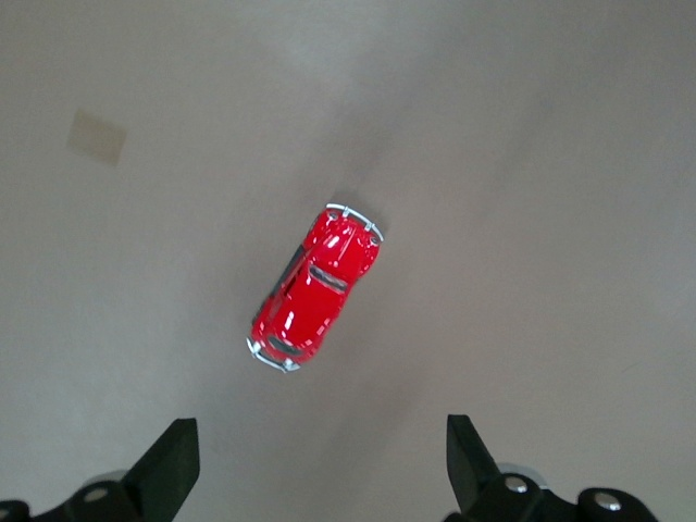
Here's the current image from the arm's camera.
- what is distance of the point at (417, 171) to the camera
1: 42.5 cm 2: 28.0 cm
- 2
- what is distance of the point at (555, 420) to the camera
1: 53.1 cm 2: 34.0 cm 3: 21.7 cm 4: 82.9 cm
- 2
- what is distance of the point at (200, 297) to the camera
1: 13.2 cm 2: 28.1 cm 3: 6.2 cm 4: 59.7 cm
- 2
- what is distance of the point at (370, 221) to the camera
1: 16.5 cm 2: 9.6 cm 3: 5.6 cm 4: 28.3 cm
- 4
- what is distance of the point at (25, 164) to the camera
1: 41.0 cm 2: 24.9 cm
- 2
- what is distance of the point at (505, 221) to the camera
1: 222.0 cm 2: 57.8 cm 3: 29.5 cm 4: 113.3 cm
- 3
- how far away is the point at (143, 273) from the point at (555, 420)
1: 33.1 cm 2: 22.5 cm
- 1
